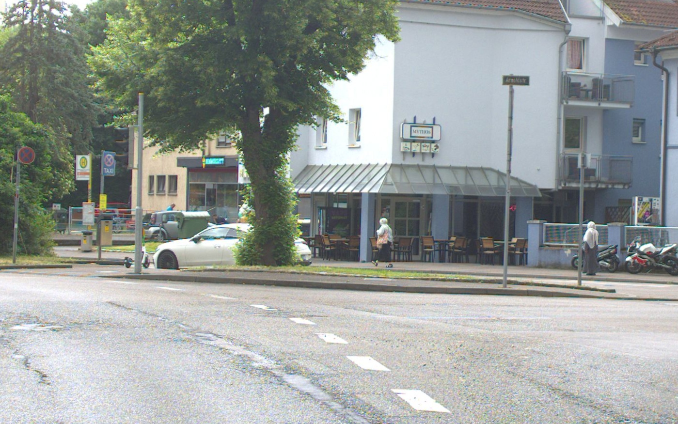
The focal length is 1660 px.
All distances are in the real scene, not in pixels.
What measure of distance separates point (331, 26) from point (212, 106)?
12.6ft

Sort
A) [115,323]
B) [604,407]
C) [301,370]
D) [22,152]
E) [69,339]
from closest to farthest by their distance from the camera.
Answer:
[604,407] < [301,370] < [69,339] < [115,323] < [22,152]

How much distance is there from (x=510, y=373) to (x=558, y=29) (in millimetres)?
43495

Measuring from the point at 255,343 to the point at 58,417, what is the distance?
665cm

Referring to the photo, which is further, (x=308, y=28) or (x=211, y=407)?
(x=308, y=28)

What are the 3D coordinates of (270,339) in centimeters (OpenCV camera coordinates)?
(-77, 144, 1879)

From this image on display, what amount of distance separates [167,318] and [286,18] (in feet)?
53.9

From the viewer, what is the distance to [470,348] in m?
18.4

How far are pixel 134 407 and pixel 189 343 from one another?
219 inches

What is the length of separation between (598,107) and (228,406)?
48826 mm

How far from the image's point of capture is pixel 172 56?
127 ft

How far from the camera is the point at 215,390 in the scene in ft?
44.0

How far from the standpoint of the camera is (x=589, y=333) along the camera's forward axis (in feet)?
72.2

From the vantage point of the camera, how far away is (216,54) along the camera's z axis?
38636 mm

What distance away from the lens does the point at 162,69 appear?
3859 cm

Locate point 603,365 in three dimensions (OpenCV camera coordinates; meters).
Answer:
(2.73, 1.57, 17.09)

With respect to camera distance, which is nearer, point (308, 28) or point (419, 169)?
point (308, 28)

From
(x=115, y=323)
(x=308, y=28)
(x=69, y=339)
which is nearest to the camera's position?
(x=69, y=339)

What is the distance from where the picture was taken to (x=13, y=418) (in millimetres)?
11622

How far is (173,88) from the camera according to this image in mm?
38152

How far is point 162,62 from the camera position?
3865 centimetres

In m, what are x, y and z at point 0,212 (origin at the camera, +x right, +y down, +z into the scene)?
(-8.80, 0.00, 43.37)

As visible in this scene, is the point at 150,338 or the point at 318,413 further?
the point at 150,338
